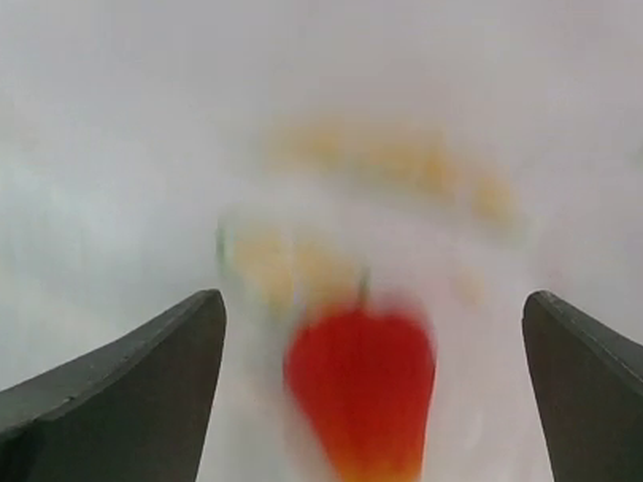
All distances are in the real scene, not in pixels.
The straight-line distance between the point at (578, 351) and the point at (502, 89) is 246 millimetres.
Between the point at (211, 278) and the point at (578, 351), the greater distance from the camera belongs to the point at (211, 278).
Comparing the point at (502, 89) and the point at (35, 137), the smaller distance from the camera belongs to the point at (35, 137).
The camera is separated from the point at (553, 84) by 335 millimetres.
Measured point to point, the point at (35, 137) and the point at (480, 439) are 245 millimetres apart.
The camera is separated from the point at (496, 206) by 317 millimetres.
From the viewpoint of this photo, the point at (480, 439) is 307 millimetres away.
